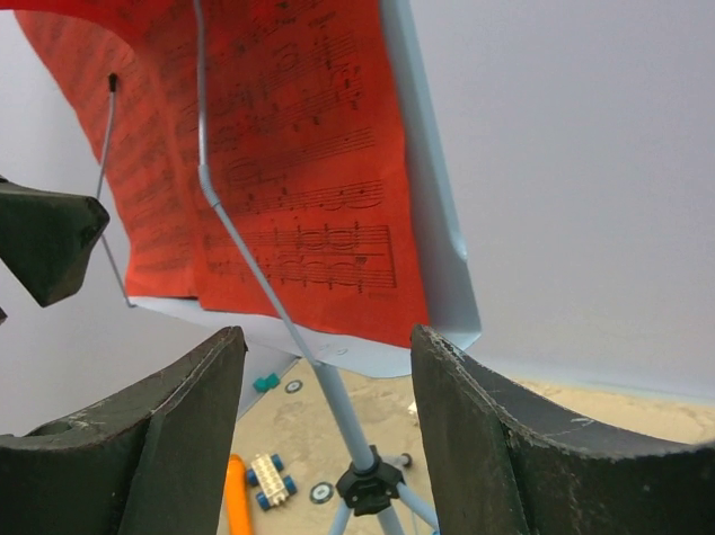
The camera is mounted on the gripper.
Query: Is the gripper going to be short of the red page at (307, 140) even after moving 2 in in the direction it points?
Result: Yes
